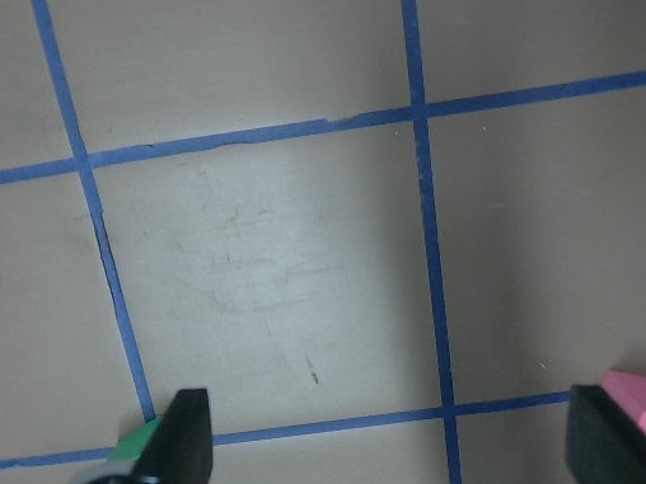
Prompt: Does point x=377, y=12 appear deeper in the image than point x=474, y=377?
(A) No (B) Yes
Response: A

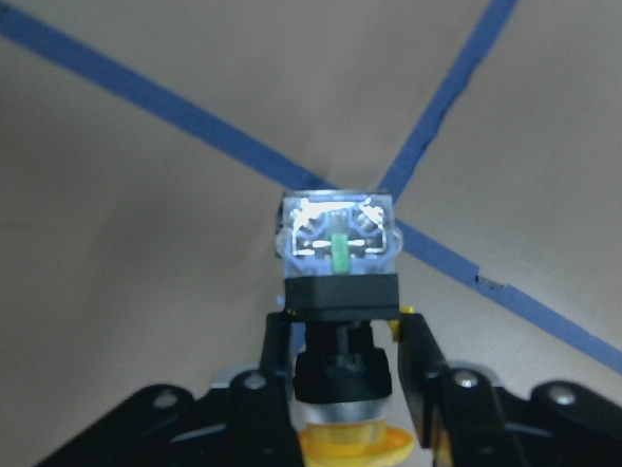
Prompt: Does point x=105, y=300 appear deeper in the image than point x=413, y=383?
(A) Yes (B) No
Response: A

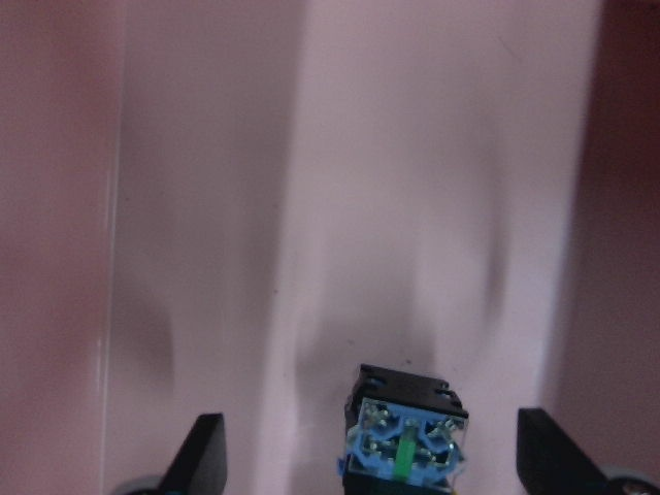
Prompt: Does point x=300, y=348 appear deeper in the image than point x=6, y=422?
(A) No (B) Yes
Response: B

